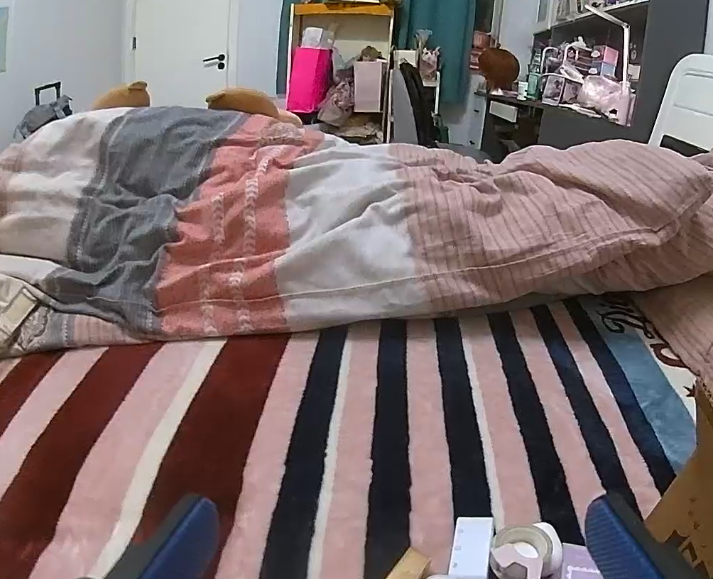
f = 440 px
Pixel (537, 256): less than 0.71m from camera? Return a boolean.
True

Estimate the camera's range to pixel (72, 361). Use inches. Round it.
17in

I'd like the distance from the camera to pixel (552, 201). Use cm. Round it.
50cm

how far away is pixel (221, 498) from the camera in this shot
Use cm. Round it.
29cm

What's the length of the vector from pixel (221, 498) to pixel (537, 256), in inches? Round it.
16in

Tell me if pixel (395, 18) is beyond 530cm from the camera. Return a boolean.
False

